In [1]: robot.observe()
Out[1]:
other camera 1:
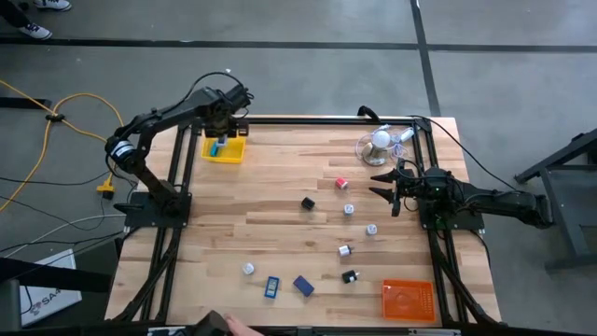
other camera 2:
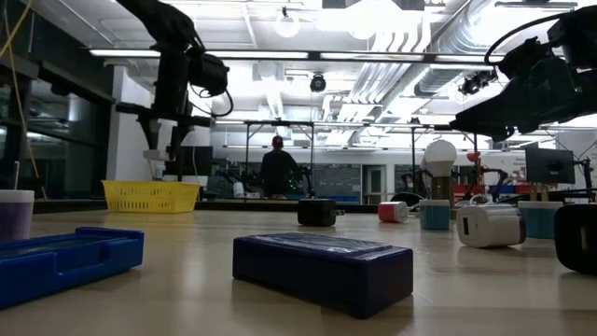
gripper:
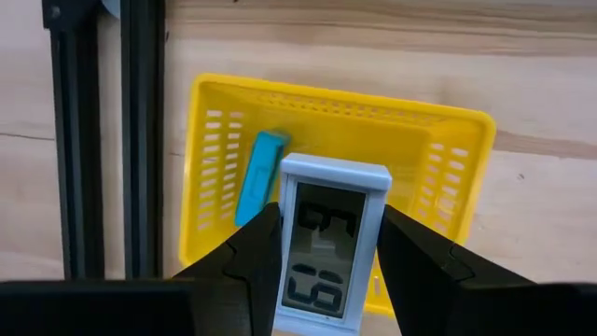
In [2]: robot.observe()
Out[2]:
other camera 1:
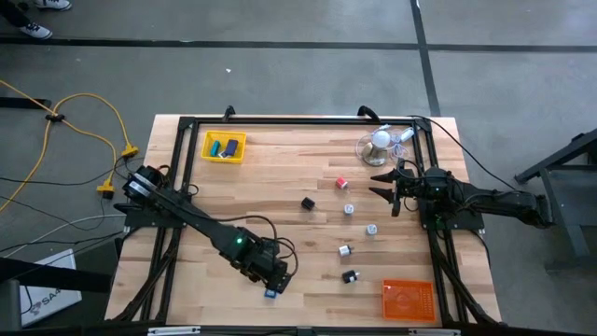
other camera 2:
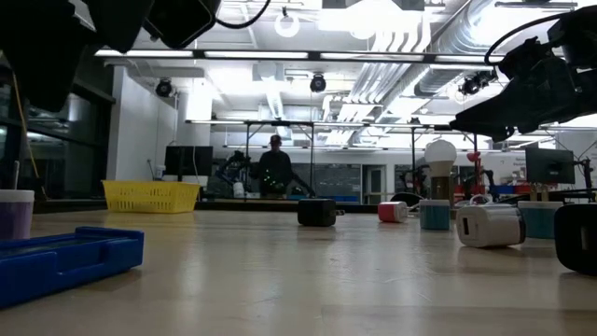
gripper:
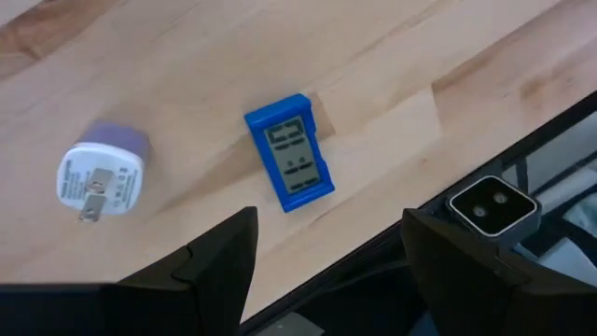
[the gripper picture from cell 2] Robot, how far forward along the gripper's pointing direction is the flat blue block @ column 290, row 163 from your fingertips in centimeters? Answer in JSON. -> {"estimate_cm": 6.5}
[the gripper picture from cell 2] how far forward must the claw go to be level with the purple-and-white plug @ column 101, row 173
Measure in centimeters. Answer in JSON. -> {"estimate_cm": 1.5}
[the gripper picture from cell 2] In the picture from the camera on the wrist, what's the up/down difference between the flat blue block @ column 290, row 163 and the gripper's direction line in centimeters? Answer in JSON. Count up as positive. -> {"up_cm": 0.1}
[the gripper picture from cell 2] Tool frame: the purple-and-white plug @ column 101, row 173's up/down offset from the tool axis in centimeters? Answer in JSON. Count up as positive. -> {"up_cm": 1.4}
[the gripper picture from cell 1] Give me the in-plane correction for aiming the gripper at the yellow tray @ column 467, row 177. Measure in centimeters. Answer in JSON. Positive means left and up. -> {"left_cm": -7.4, "up_cm": 0.1}
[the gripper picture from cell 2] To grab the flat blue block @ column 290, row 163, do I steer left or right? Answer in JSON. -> {"estimate": "left"}
